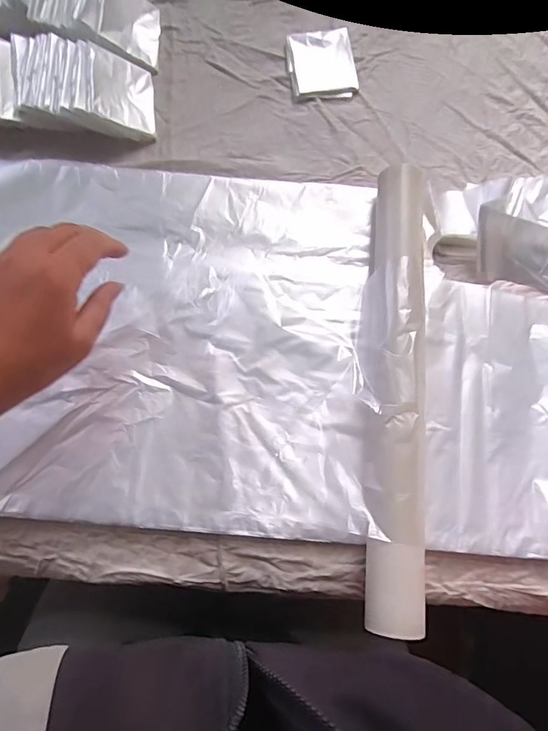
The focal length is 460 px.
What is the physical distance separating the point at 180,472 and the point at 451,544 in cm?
20.7

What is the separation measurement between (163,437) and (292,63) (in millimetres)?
406

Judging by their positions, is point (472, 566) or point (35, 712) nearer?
point (35, 712)

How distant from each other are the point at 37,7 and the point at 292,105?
26.2 centimetres

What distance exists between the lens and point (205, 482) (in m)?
0.348

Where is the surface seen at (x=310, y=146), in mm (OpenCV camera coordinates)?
(36, -217, 454)

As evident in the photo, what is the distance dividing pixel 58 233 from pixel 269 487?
0.221m

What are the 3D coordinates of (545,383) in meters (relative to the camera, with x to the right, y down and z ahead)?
(0.221, 0.015, 0.372)

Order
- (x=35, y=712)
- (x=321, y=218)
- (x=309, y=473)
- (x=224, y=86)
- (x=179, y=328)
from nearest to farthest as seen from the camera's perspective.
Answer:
(x=35, y=712) < (x=309, y=473) < (x=179, y=328) < (x=321, y=218) < (x=224, y=86)

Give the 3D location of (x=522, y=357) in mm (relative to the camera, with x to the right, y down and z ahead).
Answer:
(207, -7, 380)

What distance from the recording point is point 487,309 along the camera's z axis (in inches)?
15.42

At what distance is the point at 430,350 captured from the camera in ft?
1.255

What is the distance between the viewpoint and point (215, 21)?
0.505m

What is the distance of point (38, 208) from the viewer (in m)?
0.417

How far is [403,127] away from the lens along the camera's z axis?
18.22 inches

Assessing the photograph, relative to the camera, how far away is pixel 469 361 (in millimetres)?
381

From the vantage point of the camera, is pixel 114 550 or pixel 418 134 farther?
pixel 418 134

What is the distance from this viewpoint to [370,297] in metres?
0.378

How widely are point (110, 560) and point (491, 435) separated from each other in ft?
1.014

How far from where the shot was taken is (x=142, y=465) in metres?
0.350

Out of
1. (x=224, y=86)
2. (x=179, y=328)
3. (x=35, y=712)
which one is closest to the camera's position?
(x=35, y=712)

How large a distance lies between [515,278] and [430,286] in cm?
8.4

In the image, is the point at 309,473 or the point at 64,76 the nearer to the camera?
the point at 309,473
